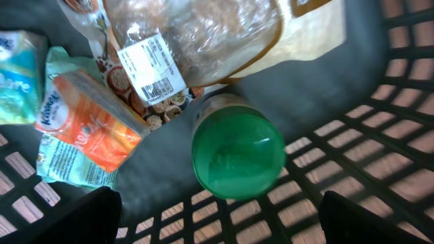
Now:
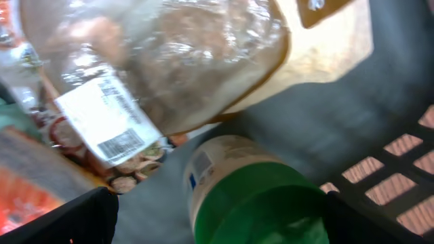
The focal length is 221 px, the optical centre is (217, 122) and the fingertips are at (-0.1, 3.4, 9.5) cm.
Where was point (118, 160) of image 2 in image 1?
[154, 101]
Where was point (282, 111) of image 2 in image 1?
[273, 81]
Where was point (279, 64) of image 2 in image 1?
[274, 42]
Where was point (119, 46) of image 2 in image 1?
[166, 17]
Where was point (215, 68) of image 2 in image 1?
[229, 40]
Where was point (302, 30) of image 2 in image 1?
[292, 19]
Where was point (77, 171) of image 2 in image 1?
[125, 106]
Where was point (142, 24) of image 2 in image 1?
[182, 4]
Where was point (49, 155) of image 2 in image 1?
[108, 92]
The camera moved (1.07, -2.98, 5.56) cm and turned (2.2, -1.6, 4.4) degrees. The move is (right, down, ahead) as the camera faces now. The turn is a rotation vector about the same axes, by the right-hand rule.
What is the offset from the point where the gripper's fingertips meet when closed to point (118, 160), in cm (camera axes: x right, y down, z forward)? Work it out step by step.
Same point in image 1: (154, 101)
Lens distortion: small
Corrected for the turn = (154, 101) rotated by (-2.2, 1.6, -4.4) degrees = (160, 114)
Disparity in y = 114 - 160 = -46 px
Pixels from centre = 114 - 122 = -8 px
Depth = (focal length * move down - pixels from centre * move ahead) / disparity = (221 * (-2.98) - (-8) * 5.56) / (-46) = (-658.58 - (-44.48)) / (-46) = -614.1 / (-46) = 13.3 cm
Right of the camera = (x - centre x) * depth / focal length = (118 - 217) * 13.3 / 221 = -6.0 cm
Down from the camera = (y - centre y) * depth / focal length = (160 - 122) * 13.3 / 221 = 2.3 cm
Offset = (right, down, depth) - fingertips = (-6.0, 2.3, 13.3) - (-0.1, 3.4, 9.5) = (-5.9, -1.1, 3.8) cm
Between the fingers? no
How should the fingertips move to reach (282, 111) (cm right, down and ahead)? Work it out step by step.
Same point in image 1: (273, 81)
Lens distortion: small
Corrected for the turn = (273, 81) rotated by (-2.2, 1.6, -4.4) degrees = (276, 85)
Disparity in y = 85 - 111 = -26 px
Pixels from centre = 85 - 122 = -37 px
Depth = (focal length * move down - pixels from centre * move ahead) / disparity = (221 * (-2.98) - (-37) * 5.56) / (-26) = (-658.58 - (-205.72)) / (-26) = -452.86 / (-26) = 17.4 cm
Right of the camera = (x - centre x) * depth / focal length = (282 - 217) * 17.4 / 221 = 5.1 cm
Down from the camera = (y - centre y) * depth / focal length = (111 - 122) * 17.4 / 221 = -0.9 cm
Offset = (right, down, depth) - fingertips = (5.1, -0.9, 17.4) - (-0.1, 3.4, 9.5) = (5.2, -4.3, 7.9) cm
Between the fingers? no
